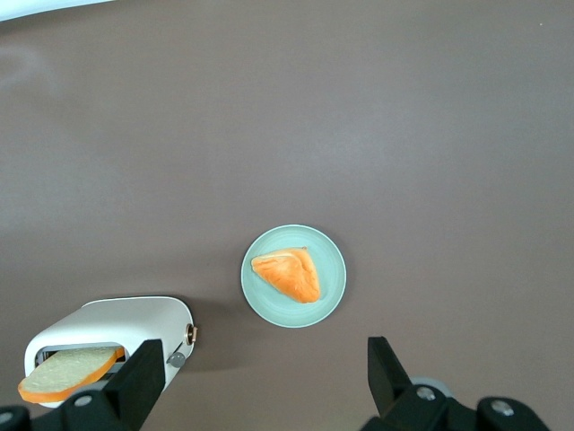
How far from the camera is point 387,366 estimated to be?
132 millimetres

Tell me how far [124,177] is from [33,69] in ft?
0.876

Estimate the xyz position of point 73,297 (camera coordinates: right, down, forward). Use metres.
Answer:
(-0.436, 0.163, 0.688)

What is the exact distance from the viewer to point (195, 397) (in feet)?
2.308

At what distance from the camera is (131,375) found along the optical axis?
123 millimetres

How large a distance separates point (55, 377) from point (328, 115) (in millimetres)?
607

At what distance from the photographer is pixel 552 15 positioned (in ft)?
2.091

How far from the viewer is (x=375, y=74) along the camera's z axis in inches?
25.52

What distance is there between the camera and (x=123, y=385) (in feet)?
0.381

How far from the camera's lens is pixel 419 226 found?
669 mm

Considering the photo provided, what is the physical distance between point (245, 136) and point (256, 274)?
0.875 ft

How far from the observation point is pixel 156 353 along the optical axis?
14.6cm

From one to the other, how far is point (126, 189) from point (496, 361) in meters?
0.814

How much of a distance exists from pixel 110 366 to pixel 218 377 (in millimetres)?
239

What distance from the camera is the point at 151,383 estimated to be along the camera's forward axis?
0.137 meters

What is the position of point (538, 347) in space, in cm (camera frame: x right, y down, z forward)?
(49.8, 26.4, 68.8)

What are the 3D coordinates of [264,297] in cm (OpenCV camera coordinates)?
(-5.2, 15.9, 67.7)

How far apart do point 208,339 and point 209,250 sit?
18.3cm
